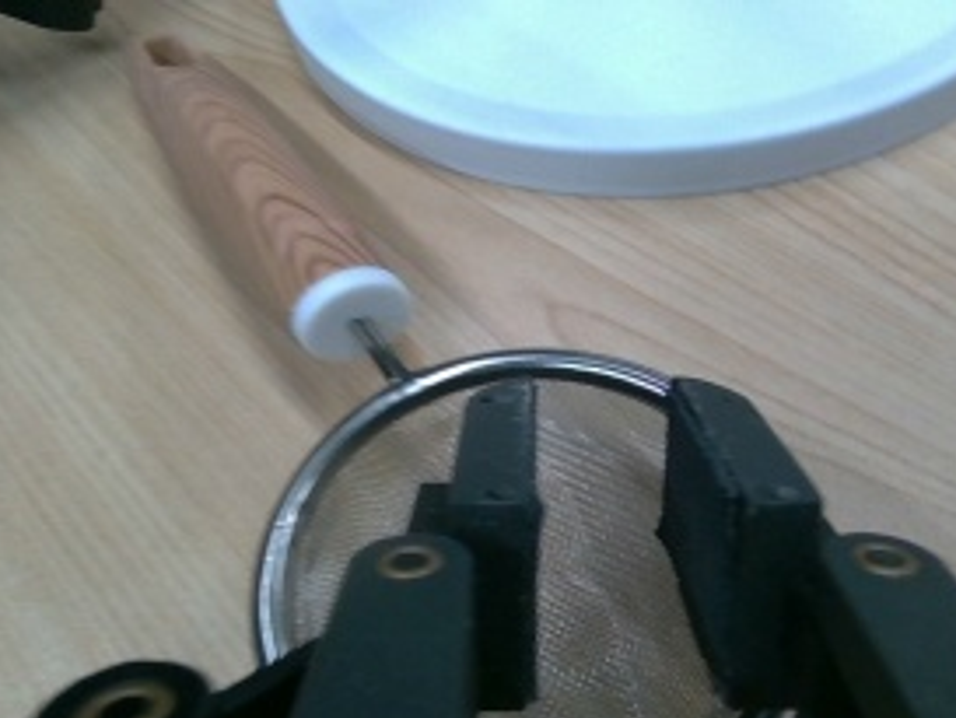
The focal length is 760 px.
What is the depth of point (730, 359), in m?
0.14
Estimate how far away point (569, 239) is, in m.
0.15
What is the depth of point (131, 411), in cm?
14.9
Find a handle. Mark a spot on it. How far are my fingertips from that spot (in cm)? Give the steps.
Where the fingertips would meet: at (618, 464), depth: about 11.2 cm
Handle: at (306, 257), depth: about 12.5 cm
Forward = object depth - fingertip depth = 12.5 - 11.2 = 1.3 cm
Right of the fingertips: about -5.0 cm
Down from the fingertips: about -3.3 cm
Distance = sqrt(forward^2 + right^2 + down^2) = sqrt(1.3^2 + (-5.0)^2 + (-3.3)^2) = 6.1 cm
